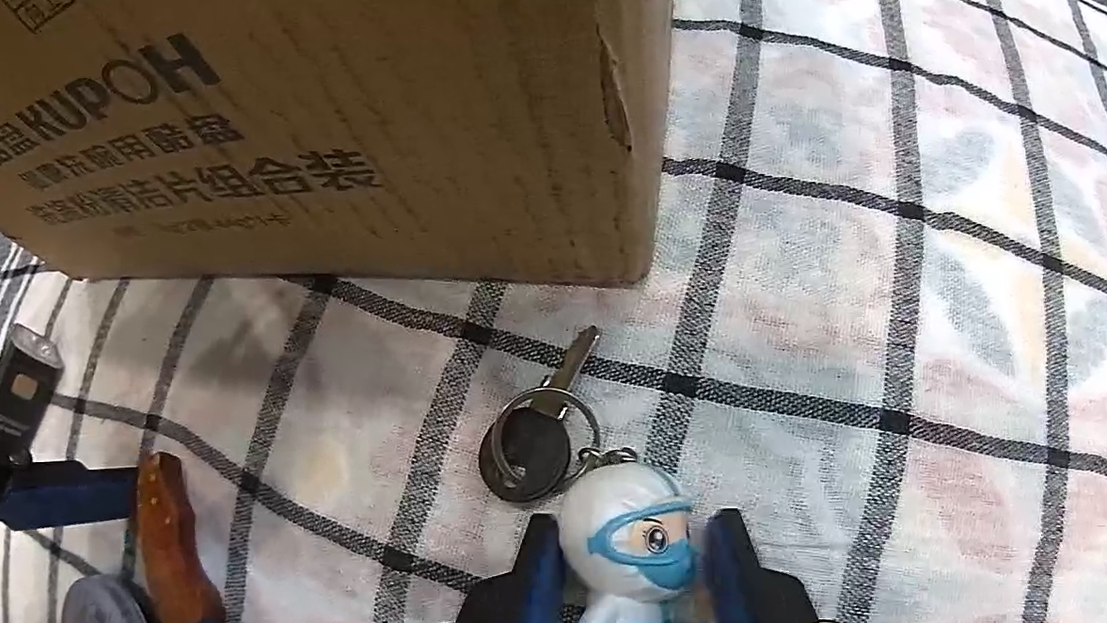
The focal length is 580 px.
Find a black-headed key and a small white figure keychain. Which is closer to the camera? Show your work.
Black-headed key: pixel (537, 443), depth ≈ 12.7 cm
Small white figure keychain: pixel (625, 545), depth ≈ 10.1 cm
Compare the depths: 10.1 < 12.7
Answer: small white figure keychain
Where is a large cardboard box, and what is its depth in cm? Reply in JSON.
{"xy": [218, 1], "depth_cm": 4.8}
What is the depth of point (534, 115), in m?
0.075
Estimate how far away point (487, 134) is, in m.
0.080
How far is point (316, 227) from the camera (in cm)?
11.2
